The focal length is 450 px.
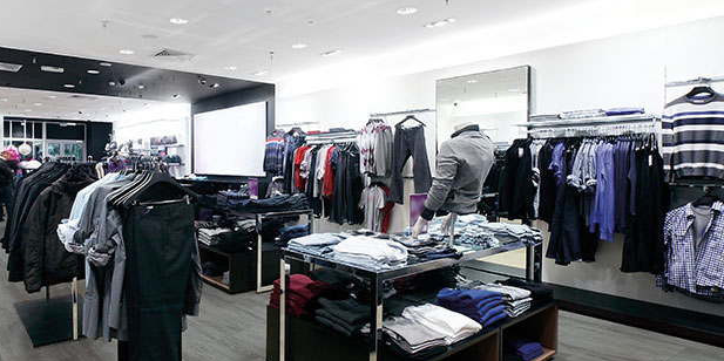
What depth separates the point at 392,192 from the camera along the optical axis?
22.1ft

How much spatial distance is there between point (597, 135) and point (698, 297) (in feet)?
5.42

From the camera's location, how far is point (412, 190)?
6.72m

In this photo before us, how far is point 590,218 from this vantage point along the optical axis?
4.82 metres

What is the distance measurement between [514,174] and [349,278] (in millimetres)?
3084

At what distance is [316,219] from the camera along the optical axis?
7.73m

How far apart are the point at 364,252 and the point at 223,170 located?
7820mm

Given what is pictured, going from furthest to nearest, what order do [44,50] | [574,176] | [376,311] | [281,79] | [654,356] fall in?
[281,79] > [44,50] > [574,176] > [654,356] > [376,311]

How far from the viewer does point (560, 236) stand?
4.99 m

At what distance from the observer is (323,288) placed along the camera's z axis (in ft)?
9.31

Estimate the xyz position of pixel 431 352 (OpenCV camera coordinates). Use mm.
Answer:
(335, 898, 2508)

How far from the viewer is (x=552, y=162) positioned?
5055 mm

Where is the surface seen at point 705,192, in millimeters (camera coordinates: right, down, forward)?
(2846, 95, 4492)

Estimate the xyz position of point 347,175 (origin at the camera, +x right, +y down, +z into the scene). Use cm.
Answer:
(-26, -8, 677)

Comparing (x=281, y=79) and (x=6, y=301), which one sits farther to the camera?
(x=281, y=79)

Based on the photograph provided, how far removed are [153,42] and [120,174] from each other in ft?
11.9

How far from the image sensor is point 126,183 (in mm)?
2370

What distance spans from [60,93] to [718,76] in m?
10.9

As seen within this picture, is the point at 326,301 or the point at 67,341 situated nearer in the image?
the point at 326,301

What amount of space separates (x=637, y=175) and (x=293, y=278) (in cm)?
341

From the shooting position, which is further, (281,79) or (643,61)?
(281,79)

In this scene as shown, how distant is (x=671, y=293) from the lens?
4.80m

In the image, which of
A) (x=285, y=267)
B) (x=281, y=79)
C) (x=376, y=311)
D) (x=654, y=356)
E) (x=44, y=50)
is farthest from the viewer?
(x=281, y=79)
